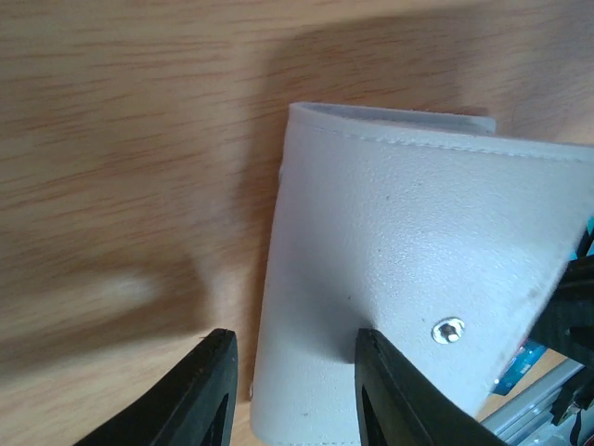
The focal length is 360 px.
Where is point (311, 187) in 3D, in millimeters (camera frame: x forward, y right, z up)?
(81, 4, 7)

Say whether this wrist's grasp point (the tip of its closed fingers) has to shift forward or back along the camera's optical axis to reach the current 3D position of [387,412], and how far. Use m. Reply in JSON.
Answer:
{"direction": "back", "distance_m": 0.026}

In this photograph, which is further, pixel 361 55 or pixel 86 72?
pixel 361 55

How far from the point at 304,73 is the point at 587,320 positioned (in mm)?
104

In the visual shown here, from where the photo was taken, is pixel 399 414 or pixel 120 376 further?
pixel 120 376

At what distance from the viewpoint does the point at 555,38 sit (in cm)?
12.0

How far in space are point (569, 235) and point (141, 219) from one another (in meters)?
0.101

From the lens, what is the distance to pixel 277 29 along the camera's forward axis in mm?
75

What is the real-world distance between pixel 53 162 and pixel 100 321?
0.039 meters

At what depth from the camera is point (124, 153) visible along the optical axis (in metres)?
0.072

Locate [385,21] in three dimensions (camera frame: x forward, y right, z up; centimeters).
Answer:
(8.7, 2.2, 4.8)

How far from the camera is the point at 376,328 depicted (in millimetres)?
96

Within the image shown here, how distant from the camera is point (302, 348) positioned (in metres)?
0.098

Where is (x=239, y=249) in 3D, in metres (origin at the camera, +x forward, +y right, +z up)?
(0.095, -0.014, -0.008)

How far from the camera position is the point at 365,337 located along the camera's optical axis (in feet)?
0.286

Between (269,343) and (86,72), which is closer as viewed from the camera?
(86,72)

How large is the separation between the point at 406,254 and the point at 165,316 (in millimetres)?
62

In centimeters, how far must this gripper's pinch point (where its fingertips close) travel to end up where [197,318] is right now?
2.8

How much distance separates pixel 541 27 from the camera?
0.114 m

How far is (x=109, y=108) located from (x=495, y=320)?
0.348 feet

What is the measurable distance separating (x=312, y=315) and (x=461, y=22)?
88mm

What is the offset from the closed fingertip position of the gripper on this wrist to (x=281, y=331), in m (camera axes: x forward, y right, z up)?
(0.003, -0.004, 0.004)

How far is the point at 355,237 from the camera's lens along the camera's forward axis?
82mm

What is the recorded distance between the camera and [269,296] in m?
0.098

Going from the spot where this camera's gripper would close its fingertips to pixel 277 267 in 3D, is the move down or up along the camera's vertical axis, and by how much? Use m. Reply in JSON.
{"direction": "up", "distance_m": 0.022}
